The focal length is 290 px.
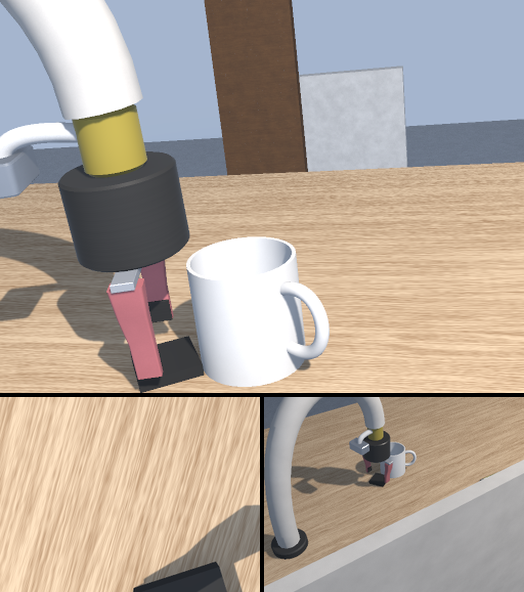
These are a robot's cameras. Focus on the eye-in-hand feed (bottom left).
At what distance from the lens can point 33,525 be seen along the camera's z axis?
0.171m

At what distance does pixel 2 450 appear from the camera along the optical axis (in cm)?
16.9

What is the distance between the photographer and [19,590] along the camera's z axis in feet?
0.572

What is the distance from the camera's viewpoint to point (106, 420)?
16.2 cm

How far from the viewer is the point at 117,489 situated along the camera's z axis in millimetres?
164

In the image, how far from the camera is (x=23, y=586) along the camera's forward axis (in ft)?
0.570

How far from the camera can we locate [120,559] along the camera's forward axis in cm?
16.7

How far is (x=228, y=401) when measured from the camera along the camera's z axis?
0.506ft
